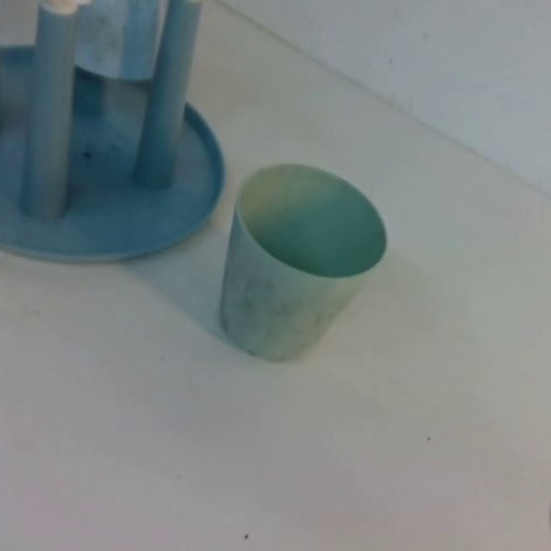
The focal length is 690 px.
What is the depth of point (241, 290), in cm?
34.9
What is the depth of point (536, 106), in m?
0.57
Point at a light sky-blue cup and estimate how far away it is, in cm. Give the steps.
Position in the image: (309, 235)
Edge pixels: (227, 335), (343, 180)
Apparent span = sqrt((343 - 227)^2 + (335 - 180)^2) = 194 px
Physical span ≈ 10.6 cm
Depth = focal length * physical span / apparent span = 690 * 10.6 / 194 = 37.7 cm
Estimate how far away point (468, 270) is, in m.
0.51
